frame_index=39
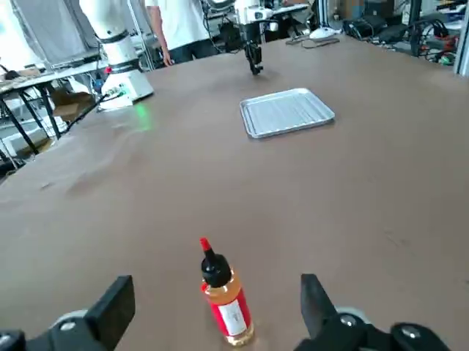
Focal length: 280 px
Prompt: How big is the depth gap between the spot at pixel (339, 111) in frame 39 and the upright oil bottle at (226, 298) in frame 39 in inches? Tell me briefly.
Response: The gap is 17.4 in.

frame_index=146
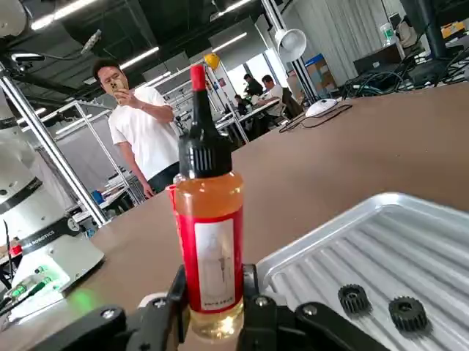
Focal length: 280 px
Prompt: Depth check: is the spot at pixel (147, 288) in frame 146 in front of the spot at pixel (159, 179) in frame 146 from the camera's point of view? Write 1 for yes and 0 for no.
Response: 1

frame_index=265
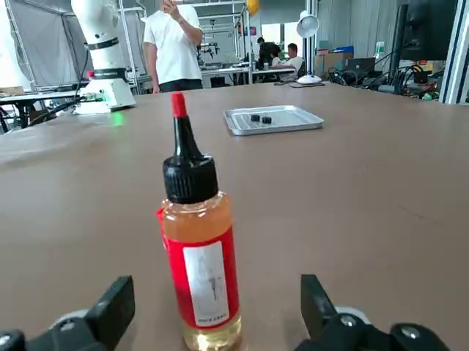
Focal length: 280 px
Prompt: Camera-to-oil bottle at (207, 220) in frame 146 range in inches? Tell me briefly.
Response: Its depth is about 4.5 in.

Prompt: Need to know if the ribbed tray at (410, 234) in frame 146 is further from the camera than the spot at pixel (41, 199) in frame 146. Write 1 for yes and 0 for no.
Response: 0

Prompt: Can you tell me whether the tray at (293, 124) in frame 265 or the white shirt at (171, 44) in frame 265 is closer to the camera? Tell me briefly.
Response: It's the tray.

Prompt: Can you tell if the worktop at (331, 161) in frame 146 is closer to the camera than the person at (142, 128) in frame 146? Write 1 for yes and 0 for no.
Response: 1

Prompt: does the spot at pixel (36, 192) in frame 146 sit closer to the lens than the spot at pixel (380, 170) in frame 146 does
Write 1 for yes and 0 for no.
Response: 0

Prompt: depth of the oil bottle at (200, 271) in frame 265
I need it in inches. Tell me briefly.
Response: That's 5.0 in.

